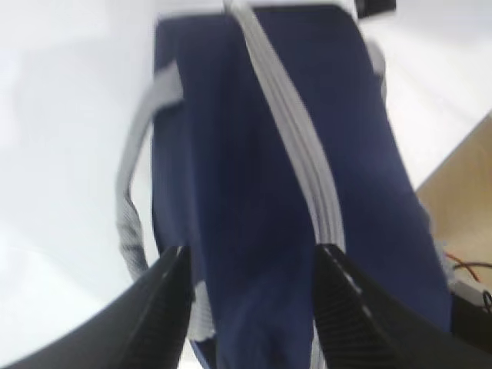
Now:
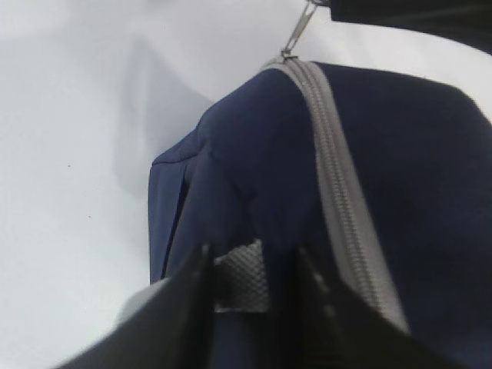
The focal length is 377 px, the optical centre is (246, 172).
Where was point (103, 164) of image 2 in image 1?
[117, 124]
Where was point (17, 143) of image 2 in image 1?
[58, 107]
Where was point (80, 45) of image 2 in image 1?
[104, 41]
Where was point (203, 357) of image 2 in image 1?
on the gripper
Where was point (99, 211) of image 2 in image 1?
[113, 157]
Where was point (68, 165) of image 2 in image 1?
[92, 123]
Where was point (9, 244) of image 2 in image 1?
[48, 177]
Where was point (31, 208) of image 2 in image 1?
[64, 152]
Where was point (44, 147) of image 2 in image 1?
[76, 110]
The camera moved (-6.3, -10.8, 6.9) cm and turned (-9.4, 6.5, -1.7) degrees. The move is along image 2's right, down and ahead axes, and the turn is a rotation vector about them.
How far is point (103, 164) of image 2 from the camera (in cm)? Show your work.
In image 1: (117, 124)
Lens distortion: small
Corrected for the turn = (117, 124) rotated by (9.4, -6.5, 1.7) degrees = (64, 50)
Disparity in y = 50 - 164 = -114 px
Pixels from centre = 50 - 172 = -122 px
Depth = (focal length * move down - pixels from centre * move ahead) / disparity = (377 * (-10.8) - (-122) * 6.9) / (-114) = (-4071.6 - (-841.8)) / (-114) = -3229.8 / (-114) = 28.3 cm
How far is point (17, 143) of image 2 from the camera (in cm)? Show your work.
In image 1: (58, 107)
Lens distortion: small
Corrected for the turn = (58, 107) rotated by (9.4, -6.5, 1.7) degrees = (-6, 27)
Disparity in y = 27 - 143 = -116 px
Pixels from centre = 27 - 172 = -145 px
Depth = (focal length * move down - pixels from centre * move ahead) / disparity = (377 * (-10.8) - (-145) * 6.9) / (-116) = (-4071.6 - (-1000.5)) / (-116) = -3071.1 / (-116) = 26.5 cm
